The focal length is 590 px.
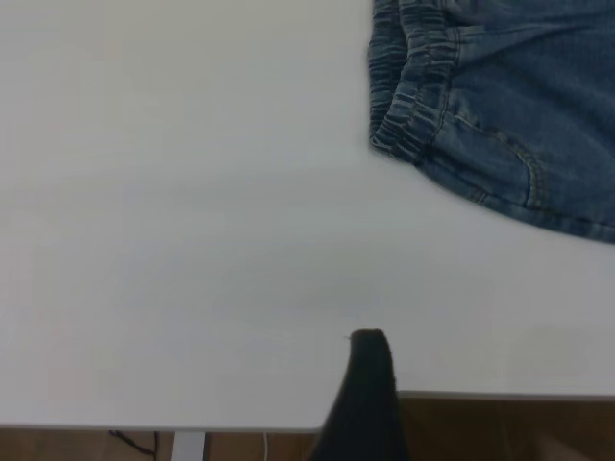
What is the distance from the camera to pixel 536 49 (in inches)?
18.74

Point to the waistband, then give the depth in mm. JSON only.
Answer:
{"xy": [404, 86], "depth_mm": 473}

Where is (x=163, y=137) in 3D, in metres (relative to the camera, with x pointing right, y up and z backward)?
(-0.128, 0.085, -0.502)

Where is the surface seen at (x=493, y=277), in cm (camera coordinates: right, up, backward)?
(12.9, -2.9, -42.7)

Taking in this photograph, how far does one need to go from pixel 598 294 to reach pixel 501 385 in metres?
0.101

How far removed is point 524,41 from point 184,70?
0.292 m

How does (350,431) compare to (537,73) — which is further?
(537,73)

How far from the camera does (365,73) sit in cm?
51.9

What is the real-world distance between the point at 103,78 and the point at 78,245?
0.172 m

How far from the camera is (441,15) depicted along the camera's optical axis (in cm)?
49.0

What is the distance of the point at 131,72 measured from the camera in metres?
0.538

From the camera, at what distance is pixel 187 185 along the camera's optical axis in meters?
0.477

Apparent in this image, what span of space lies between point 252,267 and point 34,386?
16.6cm

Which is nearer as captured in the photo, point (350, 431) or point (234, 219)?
point (350, 431)

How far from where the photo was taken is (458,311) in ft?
1.358

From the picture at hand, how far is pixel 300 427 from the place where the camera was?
0.379 m

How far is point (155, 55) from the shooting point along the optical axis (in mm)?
545

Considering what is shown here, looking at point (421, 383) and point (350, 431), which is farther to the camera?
point (421, 383)
